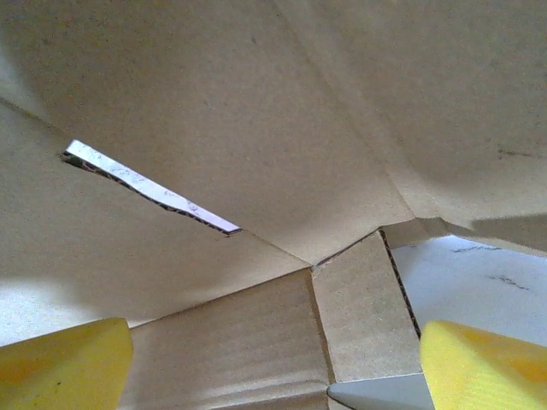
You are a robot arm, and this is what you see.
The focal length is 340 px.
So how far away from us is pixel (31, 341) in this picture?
76 mm
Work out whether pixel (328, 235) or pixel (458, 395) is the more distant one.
pixel (328, 235)
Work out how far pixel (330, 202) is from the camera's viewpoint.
104 mm
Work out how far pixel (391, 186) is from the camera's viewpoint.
100 mm
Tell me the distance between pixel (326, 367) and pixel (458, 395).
65 mm
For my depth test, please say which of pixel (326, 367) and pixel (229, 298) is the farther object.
pixel (229, 298)
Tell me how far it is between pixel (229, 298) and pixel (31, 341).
99 mm
